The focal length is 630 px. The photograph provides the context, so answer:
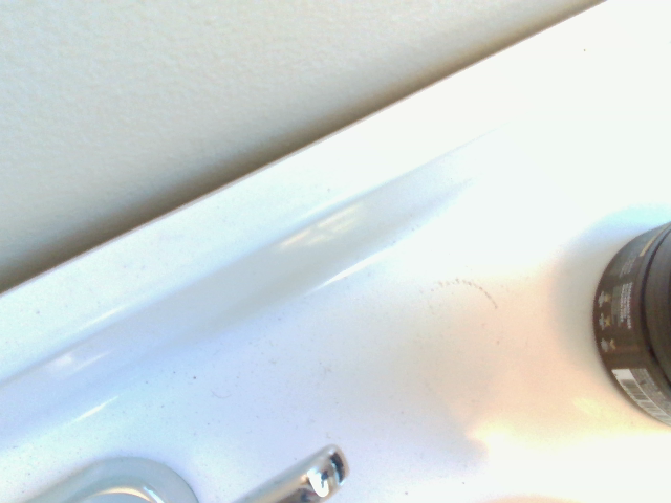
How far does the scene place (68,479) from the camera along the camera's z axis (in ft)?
1.160

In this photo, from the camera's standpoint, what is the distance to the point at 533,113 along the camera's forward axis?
428 millimetres

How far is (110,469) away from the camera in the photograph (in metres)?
0.355

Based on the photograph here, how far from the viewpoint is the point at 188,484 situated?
358 millimetres

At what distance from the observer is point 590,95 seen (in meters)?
0.436

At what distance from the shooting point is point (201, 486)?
358 mm

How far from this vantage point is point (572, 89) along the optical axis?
43.6cm

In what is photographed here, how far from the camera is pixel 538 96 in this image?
0.431 meters

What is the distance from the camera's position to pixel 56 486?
352 mm
